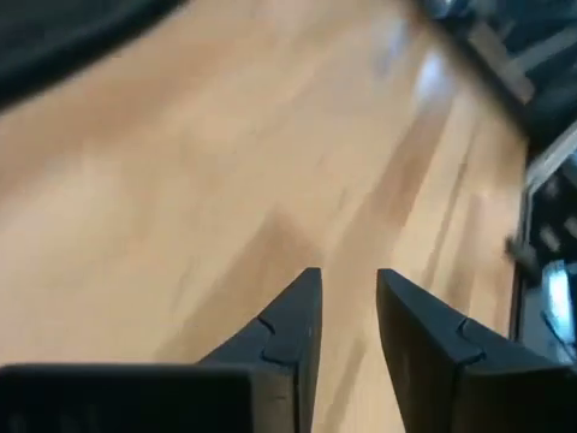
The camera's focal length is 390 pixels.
What distance separates point [524, 315] from the camera?
Answer:
36.8 centimetres
What's the depth to point [202, 39]?
Answer:
29.4 centimetres
the depth at point [390, 212]?
Answer:
32.5 centimetres
distance from camera to point [35, 405]?
Answer:
3.8 centimetres
Relative to the camera, is point [292, 191] farther off than point [450, 326]? Write 1 for yes and 0 for no.
Answer:
1
distance from camera to point [475, 288]?
Answer:
34.6 centimetres
Quick check: how far is point [35, 405] from point [292, 191]?
Answer:
24.2 centimetres
How far apart, point to point, are point [524, 315] and point [450, 326]?
Answer:
37.1 centimetres
